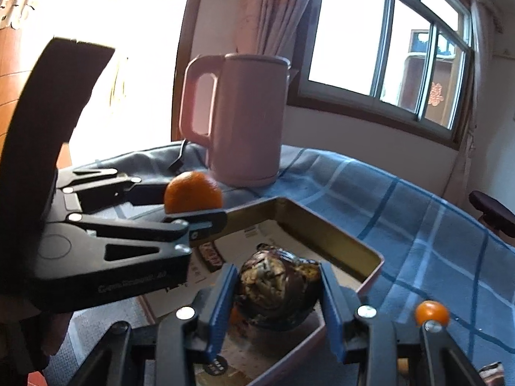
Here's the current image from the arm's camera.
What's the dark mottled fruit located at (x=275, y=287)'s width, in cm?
3.8
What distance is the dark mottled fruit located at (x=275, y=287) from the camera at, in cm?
9.5
